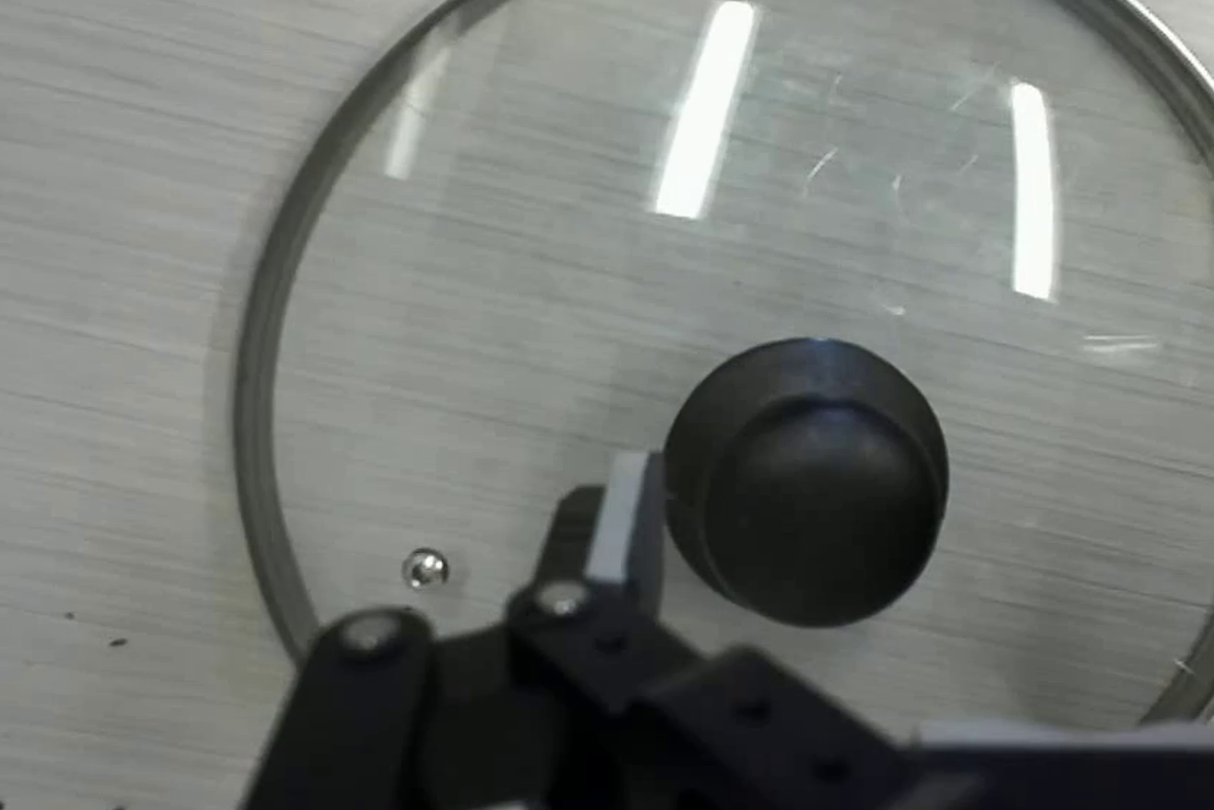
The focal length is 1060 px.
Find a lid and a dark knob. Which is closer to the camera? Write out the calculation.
Lid: pixel (788, 110), depth ~ 24.0 cm
Dark knob: pixel (801, 446), depth ~ 19.0 cm
Comparison: 19.0 < 24.0
Closer to the camera: dark knob
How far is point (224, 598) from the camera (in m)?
0.25
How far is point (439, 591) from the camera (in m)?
0.26
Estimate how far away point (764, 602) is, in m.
0.20
